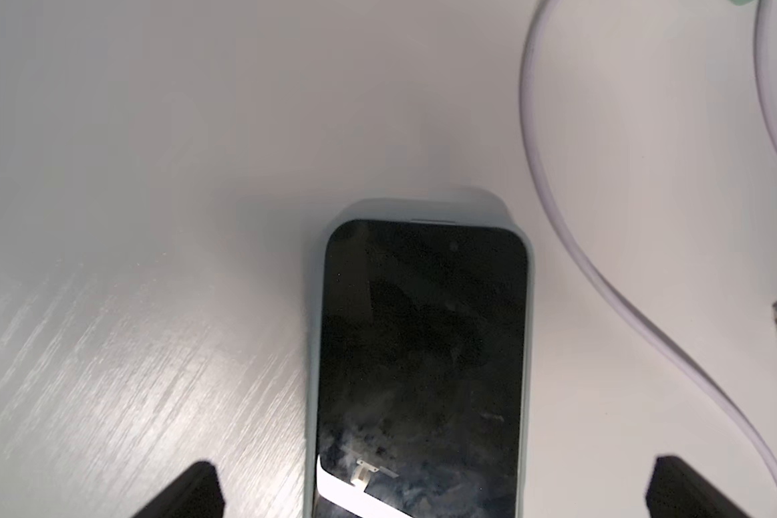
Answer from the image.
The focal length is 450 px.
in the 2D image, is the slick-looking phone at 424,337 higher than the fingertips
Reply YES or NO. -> YES.
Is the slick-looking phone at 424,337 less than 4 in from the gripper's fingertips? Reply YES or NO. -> YES.
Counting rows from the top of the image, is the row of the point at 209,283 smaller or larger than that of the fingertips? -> Smaller.
